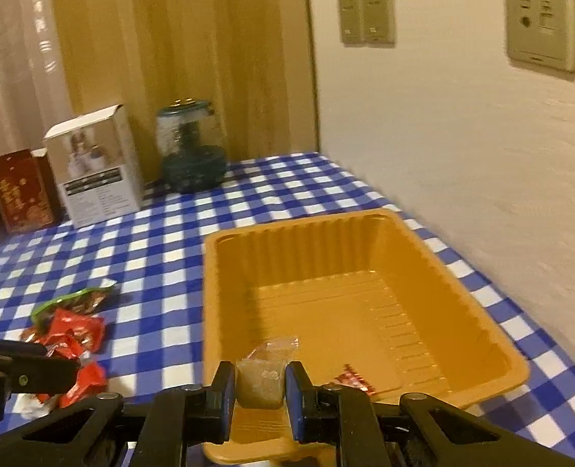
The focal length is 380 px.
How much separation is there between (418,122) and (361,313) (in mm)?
277

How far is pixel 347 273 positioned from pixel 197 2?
59.0 cm

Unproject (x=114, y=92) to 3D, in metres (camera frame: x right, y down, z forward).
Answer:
(-0.331, -0.286, 0.661)

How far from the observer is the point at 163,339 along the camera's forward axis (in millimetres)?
356

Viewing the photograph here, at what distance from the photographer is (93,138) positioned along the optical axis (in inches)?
22.16

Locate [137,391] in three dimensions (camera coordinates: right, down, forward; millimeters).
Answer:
(-131, 137, 295)

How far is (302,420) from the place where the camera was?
0.293 ft

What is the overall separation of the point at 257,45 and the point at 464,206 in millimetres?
524

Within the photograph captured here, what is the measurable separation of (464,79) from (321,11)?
41.4 cm

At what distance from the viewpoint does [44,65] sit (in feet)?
4.013

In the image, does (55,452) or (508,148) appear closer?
(55,452)

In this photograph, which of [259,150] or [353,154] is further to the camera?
[259,150]

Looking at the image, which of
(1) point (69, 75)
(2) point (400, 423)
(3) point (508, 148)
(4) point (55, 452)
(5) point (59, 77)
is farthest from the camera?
(5) point (59, 77)

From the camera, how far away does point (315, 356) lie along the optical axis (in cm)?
32.6

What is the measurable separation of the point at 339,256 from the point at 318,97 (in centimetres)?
48.9

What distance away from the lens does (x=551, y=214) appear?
0.981 feet

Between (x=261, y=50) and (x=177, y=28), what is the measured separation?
6.86 inches

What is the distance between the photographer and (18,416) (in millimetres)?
263

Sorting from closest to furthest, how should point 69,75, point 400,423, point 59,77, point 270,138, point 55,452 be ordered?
point 55,452, point 400,423, point 69,75, point 270,138, point 59,77

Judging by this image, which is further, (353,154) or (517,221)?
(353,154)

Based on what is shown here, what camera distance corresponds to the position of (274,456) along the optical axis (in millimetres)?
178

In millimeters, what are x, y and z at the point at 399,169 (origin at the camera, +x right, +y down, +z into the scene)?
(170, -99, 556)

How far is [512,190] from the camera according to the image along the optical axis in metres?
0.345
